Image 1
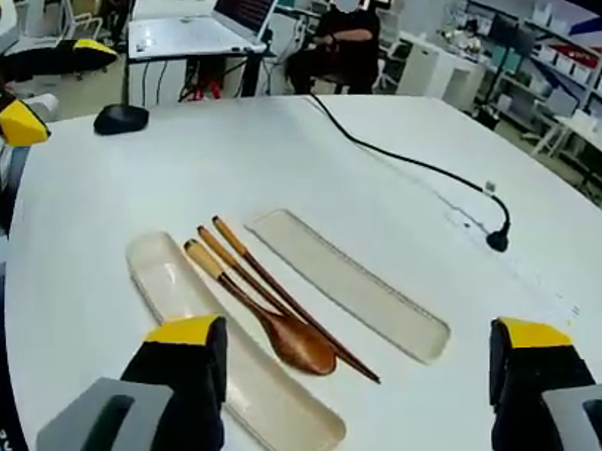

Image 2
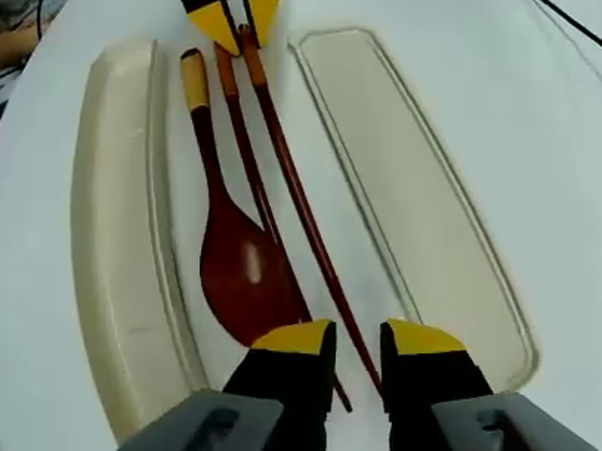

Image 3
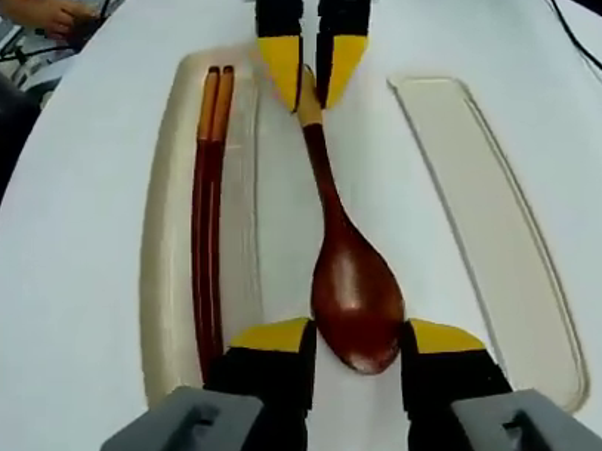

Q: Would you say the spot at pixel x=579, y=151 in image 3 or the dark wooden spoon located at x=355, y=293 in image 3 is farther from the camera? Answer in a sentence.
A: The more distant is the spot at pixel x=579, y=151 in image 3.
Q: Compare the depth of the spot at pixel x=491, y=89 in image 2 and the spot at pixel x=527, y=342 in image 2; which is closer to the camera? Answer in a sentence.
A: Pretty sure it's the spot at pixel x=527, y=342 in image 2.
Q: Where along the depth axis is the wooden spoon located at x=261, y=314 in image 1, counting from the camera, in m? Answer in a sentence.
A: It's about 0.263m away.
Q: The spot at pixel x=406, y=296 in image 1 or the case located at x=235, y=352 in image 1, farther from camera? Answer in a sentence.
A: It's the spot at pixel x=406, y=296 in image 1.
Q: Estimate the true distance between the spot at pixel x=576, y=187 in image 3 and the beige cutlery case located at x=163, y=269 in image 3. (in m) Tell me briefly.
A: ~0.260m
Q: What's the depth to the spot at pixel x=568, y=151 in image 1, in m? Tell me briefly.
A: Somewhere near 2.433m.
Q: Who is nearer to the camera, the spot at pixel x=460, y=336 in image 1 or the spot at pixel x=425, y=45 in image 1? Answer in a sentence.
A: It's the spot at pixel x=460, y=336 in image 1.
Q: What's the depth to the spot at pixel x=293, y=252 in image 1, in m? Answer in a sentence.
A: The depth is 0.329m.
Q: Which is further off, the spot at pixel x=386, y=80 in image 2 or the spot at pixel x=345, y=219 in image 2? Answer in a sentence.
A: The spot at pixel x=386, y=80 in image 2 sits farther back.
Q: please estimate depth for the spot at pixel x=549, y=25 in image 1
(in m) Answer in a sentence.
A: It's roughly 2.710m from the lens.
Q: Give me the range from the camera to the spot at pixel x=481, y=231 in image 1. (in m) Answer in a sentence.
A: Its depth is about 0.412m.
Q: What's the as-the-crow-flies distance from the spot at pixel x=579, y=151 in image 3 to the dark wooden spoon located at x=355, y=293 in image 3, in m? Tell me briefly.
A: ~0.211m
